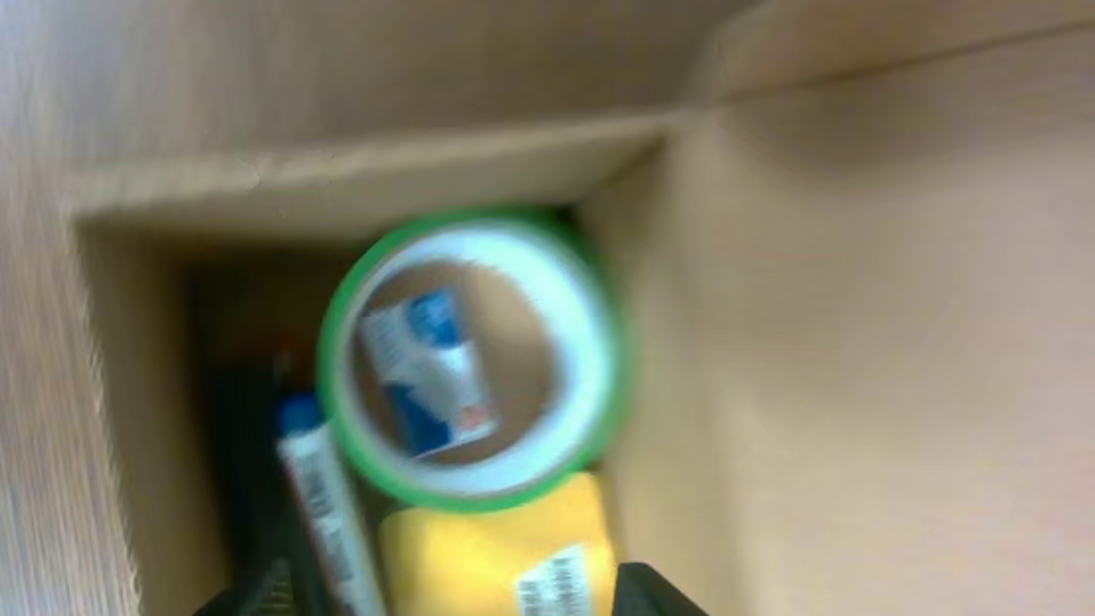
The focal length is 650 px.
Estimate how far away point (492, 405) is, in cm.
23.2
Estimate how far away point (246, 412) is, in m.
0.201
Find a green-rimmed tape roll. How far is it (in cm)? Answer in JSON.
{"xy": [511, 240], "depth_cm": 19.4}
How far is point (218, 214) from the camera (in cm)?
14.8
